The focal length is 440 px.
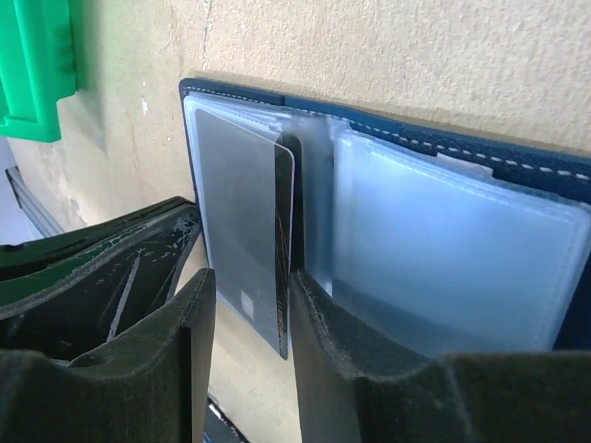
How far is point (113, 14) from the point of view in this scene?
19.6cm

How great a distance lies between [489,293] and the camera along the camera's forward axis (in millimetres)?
100

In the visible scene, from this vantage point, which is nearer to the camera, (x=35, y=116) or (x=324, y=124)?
(x=324, y=124)

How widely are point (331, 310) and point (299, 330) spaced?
14mm

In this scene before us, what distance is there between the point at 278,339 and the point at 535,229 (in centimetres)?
10.5

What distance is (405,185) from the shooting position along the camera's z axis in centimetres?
10.6

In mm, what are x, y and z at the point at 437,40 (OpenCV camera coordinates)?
(30, -39, 98)

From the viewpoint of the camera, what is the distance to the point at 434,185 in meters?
0.100

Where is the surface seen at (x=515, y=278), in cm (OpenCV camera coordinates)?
(4.6, 1.2, 9.4)

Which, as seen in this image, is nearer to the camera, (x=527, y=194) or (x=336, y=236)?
(x=527, y=194)

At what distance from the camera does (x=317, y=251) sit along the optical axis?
0.139 metres

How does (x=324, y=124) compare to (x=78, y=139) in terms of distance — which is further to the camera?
(x=78, y=139)

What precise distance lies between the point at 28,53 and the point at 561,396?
249 mm

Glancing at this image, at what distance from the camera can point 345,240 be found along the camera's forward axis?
5.03 inches

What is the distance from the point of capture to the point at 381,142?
0.111 metres

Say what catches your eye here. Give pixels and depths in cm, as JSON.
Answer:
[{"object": "grey credit card", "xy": [244, 204], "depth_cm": 15.2}]

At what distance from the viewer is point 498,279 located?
0.097 meters

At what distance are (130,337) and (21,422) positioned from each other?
0.179ft
